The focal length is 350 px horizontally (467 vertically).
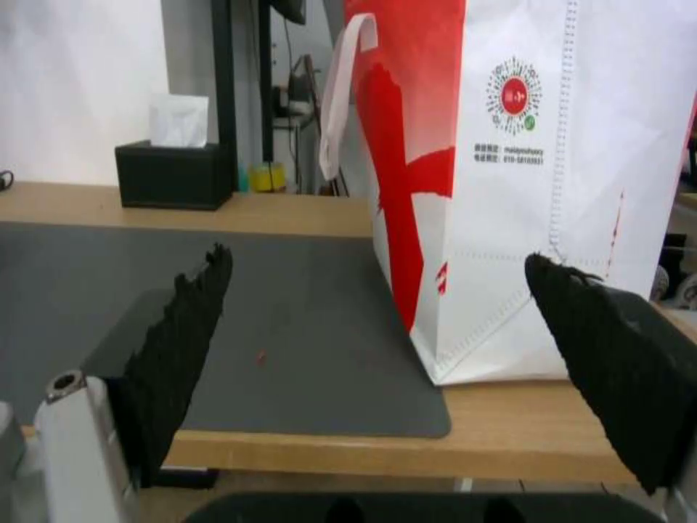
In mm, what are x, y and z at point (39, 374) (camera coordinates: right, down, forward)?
(-290, 79, 327)

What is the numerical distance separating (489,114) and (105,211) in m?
0.743

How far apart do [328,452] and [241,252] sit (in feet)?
1.151

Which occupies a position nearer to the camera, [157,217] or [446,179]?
[446,179]

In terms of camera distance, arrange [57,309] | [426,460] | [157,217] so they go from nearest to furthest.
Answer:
[426,460] → [57,309] → [157,217]

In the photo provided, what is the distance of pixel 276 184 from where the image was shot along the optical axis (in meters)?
1.130

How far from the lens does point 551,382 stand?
35.0 centimetres

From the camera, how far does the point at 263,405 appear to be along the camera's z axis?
1.015 feet

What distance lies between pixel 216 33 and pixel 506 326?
91.7cm

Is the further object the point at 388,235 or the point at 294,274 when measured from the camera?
the point at 294,274

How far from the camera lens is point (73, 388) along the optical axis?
0.067 meters

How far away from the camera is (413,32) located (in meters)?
0.294

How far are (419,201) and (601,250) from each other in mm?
162

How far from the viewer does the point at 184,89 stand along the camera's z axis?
0.902 meters

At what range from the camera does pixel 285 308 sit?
43.6 centimetres

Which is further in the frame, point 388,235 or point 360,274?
point 360,274

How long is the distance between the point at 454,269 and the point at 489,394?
103 mm

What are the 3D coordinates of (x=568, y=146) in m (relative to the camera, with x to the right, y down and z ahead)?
(0.178, -0.070, 0.288)

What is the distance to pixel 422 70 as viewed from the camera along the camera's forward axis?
0.961 feet

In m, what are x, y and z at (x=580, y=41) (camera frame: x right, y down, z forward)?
(0.181, -0.130, 0.277)

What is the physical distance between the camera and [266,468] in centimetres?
29.0

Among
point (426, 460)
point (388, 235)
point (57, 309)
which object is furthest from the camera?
point (57, 309)
